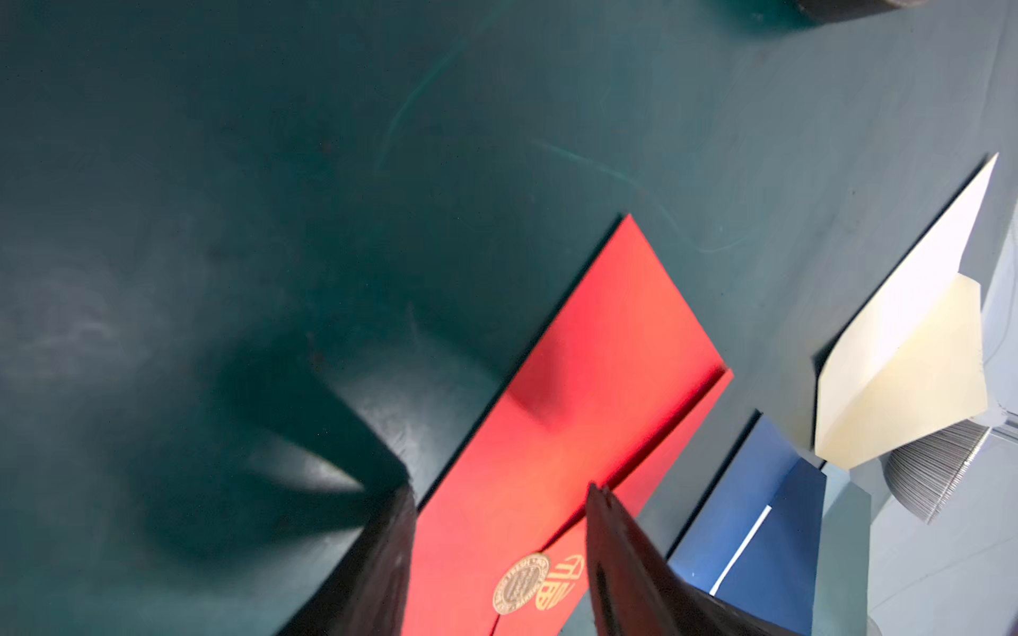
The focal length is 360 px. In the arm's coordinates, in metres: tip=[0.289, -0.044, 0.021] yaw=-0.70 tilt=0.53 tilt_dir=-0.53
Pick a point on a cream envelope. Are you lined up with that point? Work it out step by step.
Cream envelope: at (903, 382)
Going straight down, the gripper lands at: (483, 474)
Offset right in the image ≈ 0.365 m
Offset up in the image ≈ -0.080 m (measured in the arm's xy plane; from this camera angle, the point appears above the landing spot)
Image right, in the arm's axes = (cos(yaw), sin(yaw)) = (cos(-0.70), sin(-0.70)) = (0.765, -0.644)
Image up, in the arm's axes = (-sin(yaw), cos(yaw)) = (0.644, 0.765)
Move = offset right * image right + offset up * image up = 0.365 * (0.765, -0.644) + (-0.080) * (0.644, 0.765) = (0.228, -0.296) m
Goal = tip + move = (0.289, -0.044) + (0.228, -0.296) = (0.517, -0.340) m
Length of the move = sqrt(0.228^2 + (-0.296)^2) = 0.374 m
Lined up (within 0.02 m)? 0.374 >= 0.02, so no
